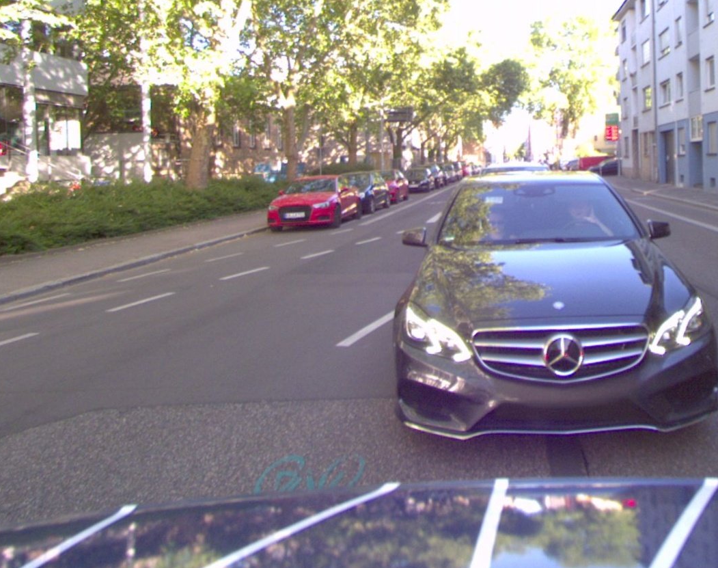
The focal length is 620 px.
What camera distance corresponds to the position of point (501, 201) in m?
4.84

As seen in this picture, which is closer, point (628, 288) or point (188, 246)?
point (628, 288)

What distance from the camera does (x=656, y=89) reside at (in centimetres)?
3179

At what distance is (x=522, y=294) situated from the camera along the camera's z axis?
139 inches

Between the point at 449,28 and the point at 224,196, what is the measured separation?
17302mm

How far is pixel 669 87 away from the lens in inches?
1177

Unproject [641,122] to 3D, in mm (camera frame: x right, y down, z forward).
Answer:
(18531, -10262, 36789)

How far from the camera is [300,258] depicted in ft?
41.5

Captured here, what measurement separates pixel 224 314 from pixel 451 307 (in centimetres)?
492

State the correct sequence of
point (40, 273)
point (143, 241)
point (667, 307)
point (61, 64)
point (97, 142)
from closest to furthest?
point (667, 307) < point (40, 273) < point (143, 241) < point (61, 64) < point (97, 142)

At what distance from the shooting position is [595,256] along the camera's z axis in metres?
4.32

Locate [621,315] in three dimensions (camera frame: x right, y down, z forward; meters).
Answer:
(1.49, 0.19, 3.35)

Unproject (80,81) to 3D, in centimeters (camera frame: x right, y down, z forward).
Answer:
(-1343, -1038, 3406)

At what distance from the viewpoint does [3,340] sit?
26.4ft

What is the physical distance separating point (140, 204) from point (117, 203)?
63 cm

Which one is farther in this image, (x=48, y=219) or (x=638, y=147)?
(x=638, y=147)

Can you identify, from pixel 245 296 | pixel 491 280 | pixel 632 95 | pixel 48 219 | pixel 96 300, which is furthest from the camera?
pixel 632 95

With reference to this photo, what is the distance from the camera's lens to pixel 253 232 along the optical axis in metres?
17.8

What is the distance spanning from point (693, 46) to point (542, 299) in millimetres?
27824

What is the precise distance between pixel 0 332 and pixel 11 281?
10.8 ft

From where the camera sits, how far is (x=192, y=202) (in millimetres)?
18783

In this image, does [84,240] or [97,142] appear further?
[97,142]

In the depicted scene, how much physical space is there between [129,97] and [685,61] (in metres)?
33.5
